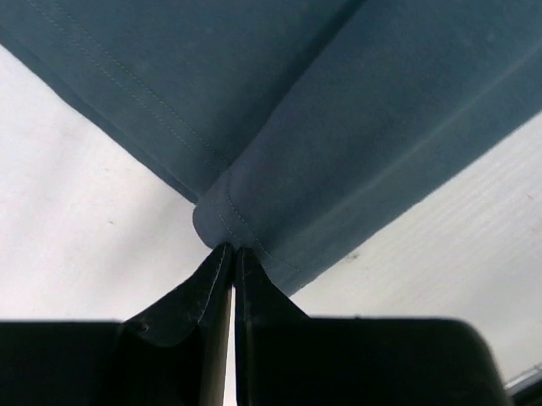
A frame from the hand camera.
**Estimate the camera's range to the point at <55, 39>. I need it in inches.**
Estimated at 5.8 inches.

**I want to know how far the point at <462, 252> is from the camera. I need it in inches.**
Somewhere near 7.7 inches.

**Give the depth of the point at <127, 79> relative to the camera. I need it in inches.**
Depth: 6.0 inches.

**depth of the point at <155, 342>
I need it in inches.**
Maybe 1.6 inches.

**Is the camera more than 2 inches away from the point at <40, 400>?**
no

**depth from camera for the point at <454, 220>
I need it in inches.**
Around 7.3 inches.

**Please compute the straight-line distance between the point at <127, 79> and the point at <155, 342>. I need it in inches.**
It comes to 5.4 inches.

